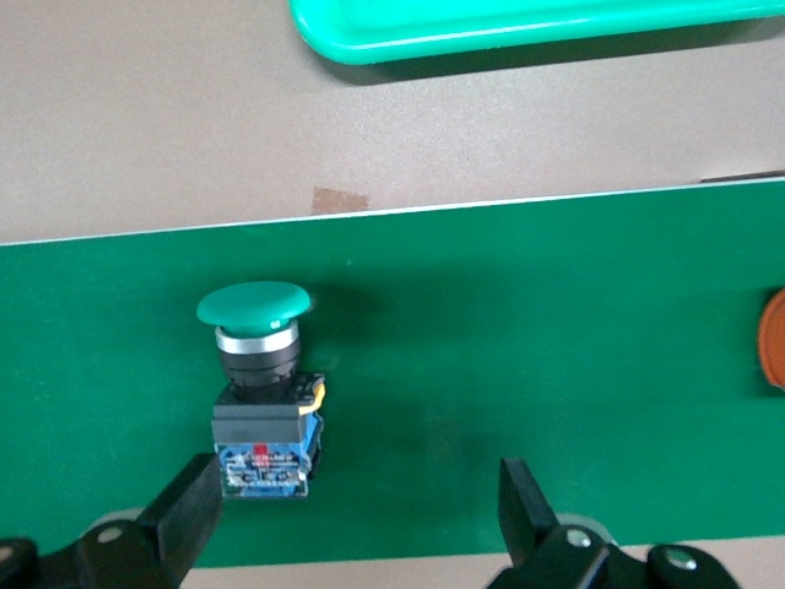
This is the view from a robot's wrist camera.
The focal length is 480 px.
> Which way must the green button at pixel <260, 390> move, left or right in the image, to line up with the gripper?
right
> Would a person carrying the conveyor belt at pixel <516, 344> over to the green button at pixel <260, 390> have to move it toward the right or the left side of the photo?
left
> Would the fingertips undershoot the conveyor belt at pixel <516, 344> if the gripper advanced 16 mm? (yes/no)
yes
